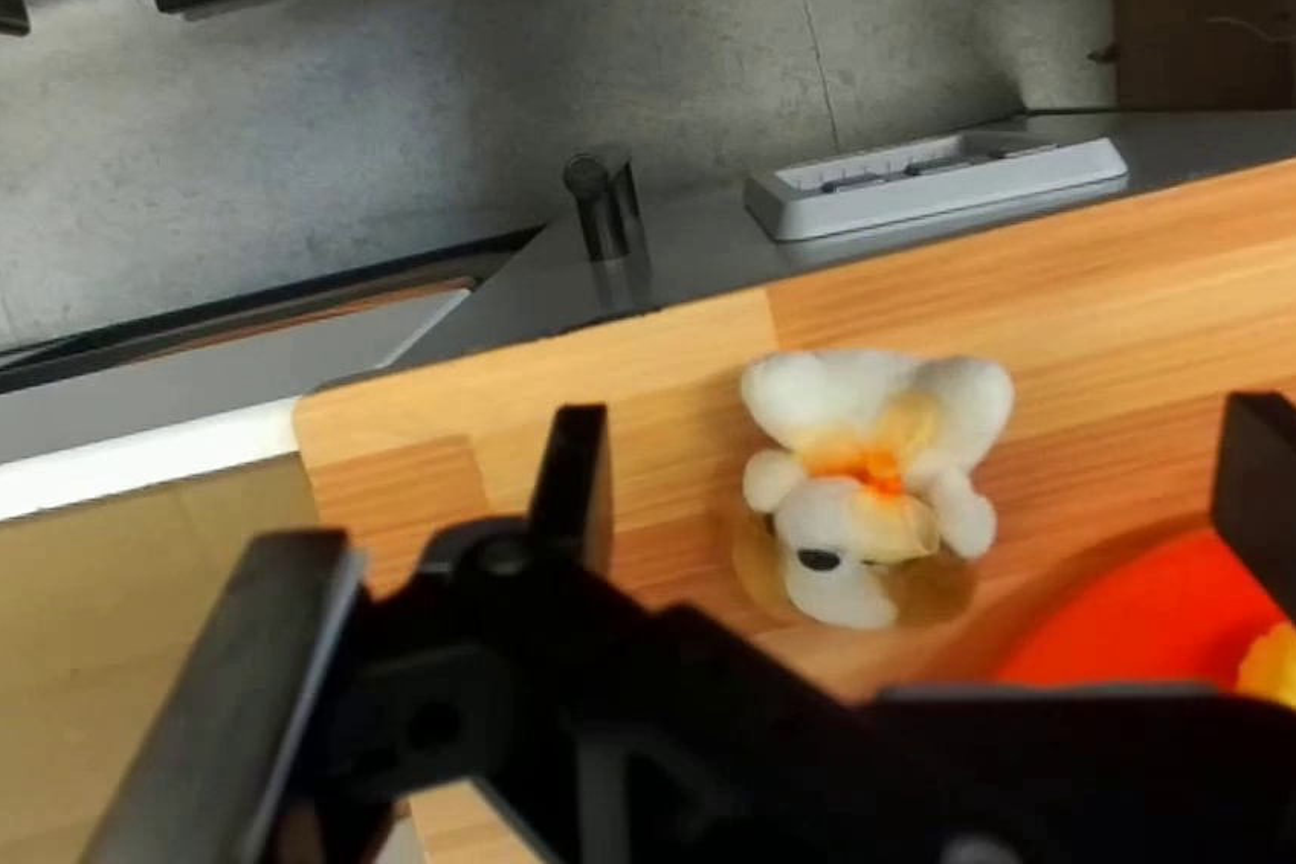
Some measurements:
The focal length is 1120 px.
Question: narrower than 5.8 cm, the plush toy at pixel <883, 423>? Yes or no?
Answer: yes

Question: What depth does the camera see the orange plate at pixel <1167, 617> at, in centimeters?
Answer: 24.6 cm

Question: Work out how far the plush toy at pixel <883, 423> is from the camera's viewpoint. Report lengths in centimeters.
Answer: 21.3 cm

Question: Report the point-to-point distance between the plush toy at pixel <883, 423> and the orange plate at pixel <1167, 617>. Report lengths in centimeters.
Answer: 8.8 cm

